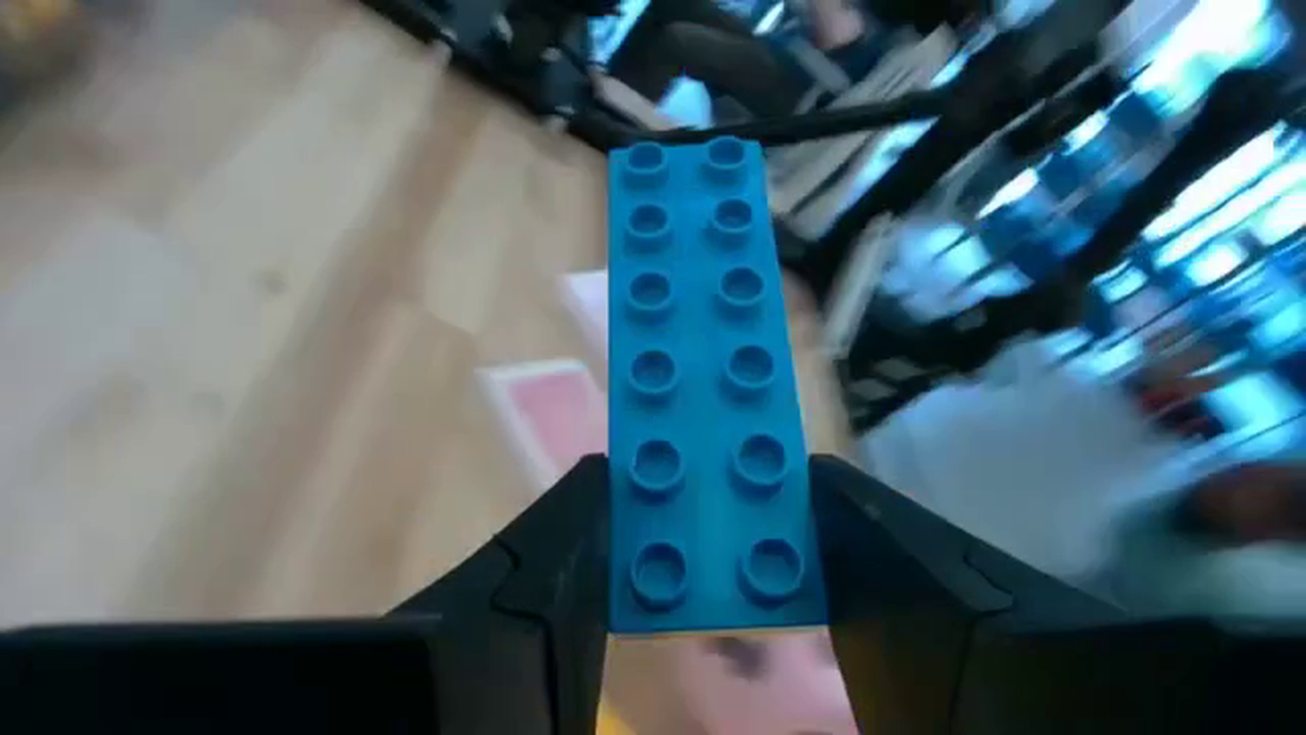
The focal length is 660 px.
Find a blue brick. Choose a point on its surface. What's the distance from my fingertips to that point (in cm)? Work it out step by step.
Where the fingertips would meet: pixel (718, 489), depth ~ 11.0 cm
Blue brick: pixel (715, 537), depth ~ 9.8 cm
Forward = object depth - fingertip depth = 9.8 - 11.0 = -1.2 cm
Right of the fingertips ~ -0.2 cm
Down from the fingertips ~ 0.5 cm
Straight-line distance = sqrt(forward**2 + right**2 + down**2) = sqrt((-1.2)**2 + (-0.2)**2 + 0.5**2) = 1.3 cm
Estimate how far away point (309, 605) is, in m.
0.242
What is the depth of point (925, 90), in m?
0.581
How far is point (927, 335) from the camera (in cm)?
76.8
